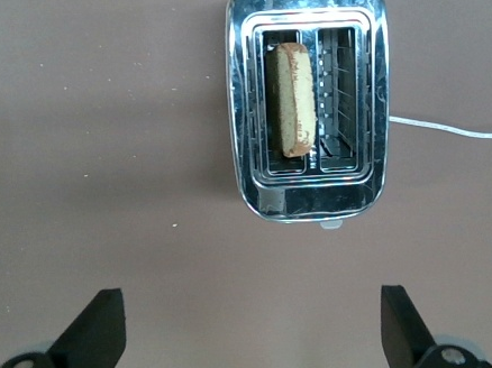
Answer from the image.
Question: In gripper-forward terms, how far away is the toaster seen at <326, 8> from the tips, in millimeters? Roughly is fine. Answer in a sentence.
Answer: The approach-axis offset between the TCP and the toaster seen at <326, 8> is 252 millimetres.

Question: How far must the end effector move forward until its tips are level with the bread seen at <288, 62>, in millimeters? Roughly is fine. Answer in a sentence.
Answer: Measured along the approach axis, the fingertips are short of the bread seen at <288, 62> by 225 millimetres.

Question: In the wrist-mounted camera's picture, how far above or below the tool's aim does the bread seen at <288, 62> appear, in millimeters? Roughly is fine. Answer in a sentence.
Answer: In the end effector frame, the vertical misalignment between the approach axis and the bread seen at <288, 62> is 99 millimetres up.

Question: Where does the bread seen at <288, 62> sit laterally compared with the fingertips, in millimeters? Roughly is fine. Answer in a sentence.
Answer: The off-center distance of the bread seen at <288, 62> from the gripper centerline is 18 millimetres right.

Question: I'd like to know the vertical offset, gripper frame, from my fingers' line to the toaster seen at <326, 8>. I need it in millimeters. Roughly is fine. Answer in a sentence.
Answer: For the arm to point straight at the toaster seen at <326, 8>, its up/down shift in the gripper's own frame is 149 millimetres up.

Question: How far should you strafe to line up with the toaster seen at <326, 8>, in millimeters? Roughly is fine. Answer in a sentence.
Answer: The left-right offset of the toaster seen at <326, 8> with respect to the end effector is 53 millimetres right.

